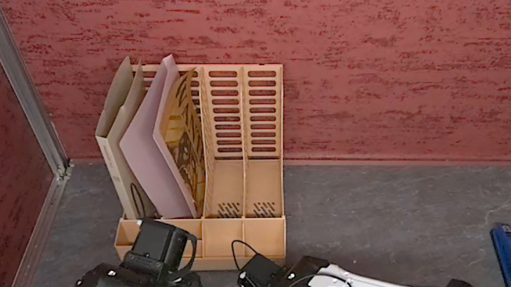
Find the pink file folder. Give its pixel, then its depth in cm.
(149, 159), 93.4 cm
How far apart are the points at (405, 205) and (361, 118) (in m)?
0.223
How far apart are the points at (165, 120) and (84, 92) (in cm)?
31.5
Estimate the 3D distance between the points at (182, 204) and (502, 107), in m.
0.741
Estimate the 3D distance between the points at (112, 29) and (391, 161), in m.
0.703
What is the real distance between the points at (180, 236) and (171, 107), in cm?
36.1
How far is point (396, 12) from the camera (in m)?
0.961
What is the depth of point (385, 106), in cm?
114.0
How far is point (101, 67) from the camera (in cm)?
106.3
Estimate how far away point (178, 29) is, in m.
0.990
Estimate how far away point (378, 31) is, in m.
0.987
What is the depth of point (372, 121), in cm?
117.2
